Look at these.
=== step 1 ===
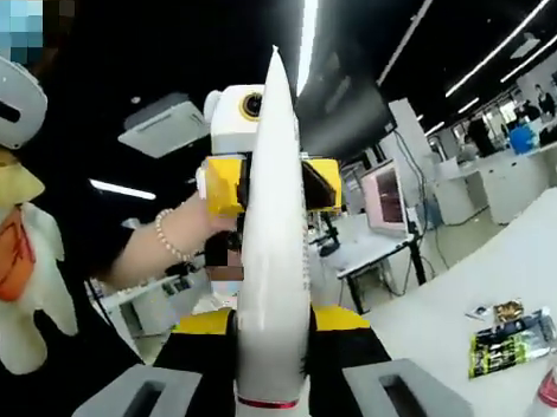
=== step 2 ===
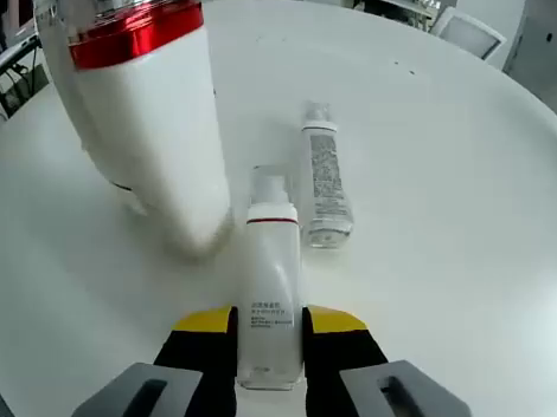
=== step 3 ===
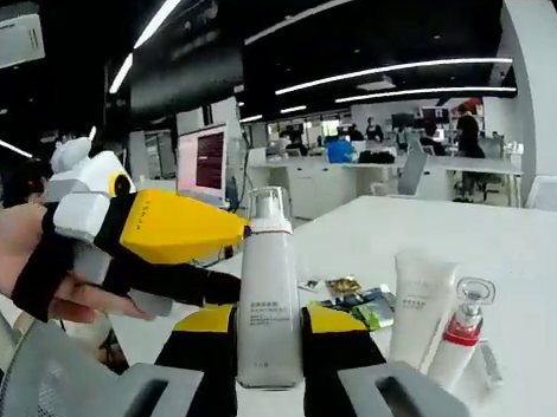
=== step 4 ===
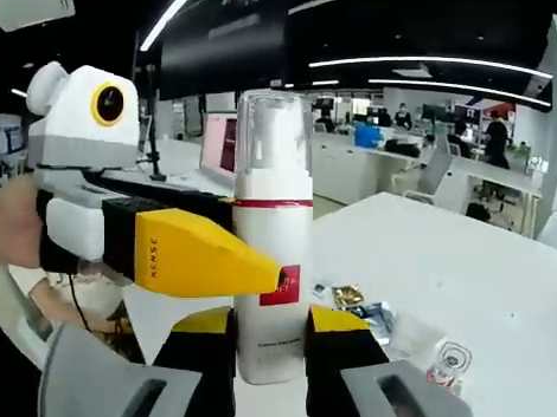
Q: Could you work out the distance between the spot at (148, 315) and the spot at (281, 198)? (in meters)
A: 0.48 m
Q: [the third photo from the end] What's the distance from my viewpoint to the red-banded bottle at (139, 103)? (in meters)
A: 0.06 m or so.
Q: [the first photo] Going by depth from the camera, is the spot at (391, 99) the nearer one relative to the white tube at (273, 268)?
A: no
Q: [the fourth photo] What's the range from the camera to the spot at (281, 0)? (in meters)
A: 0.44 m from the camera.
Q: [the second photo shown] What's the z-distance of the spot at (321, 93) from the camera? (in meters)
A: Close to 0.26 m.
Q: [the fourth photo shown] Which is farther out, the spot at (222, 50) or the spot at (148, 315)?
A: The more distant is the spot at (222, 50).
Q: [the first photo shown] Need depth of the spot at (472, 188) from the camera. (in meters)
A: Approximately 2.91 m.
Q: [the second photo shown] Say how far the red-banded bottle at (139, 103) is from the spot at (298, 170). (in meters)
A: About 0.14 m, straight-line.
